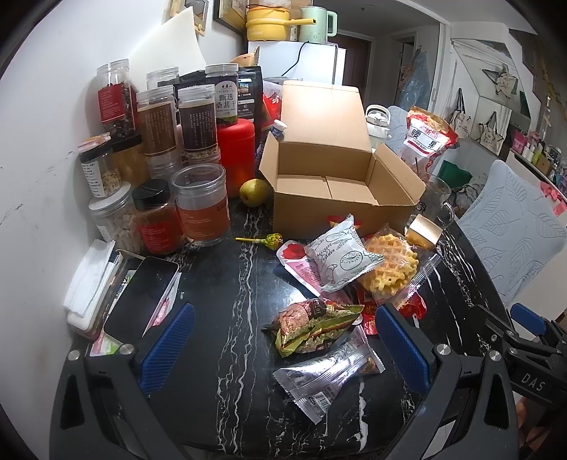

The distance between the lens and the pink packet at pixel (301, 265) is 305 millimetres.
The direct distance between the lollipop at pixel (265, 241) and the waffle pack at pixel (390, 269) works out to 186 millimetres.
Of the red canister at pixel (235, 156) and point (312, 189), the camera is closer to the red canister at pixel (235, 156).
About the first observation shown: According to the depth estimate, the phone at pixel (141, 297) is 247 millimetres from the camera.
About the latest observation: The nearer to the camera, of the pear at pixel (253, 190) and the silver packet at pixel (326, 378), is the silver packet.
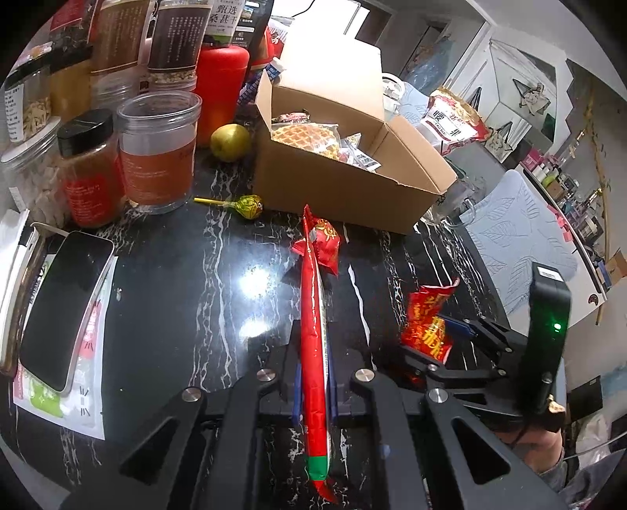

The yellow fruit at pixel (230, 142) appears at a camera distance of 261 millimetres.
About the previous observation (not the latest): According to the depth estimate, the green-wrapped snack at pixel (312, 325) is 202 millimetres from the camera.
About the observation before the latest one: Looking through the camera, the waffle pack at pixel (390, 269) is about 243 millimetres away.
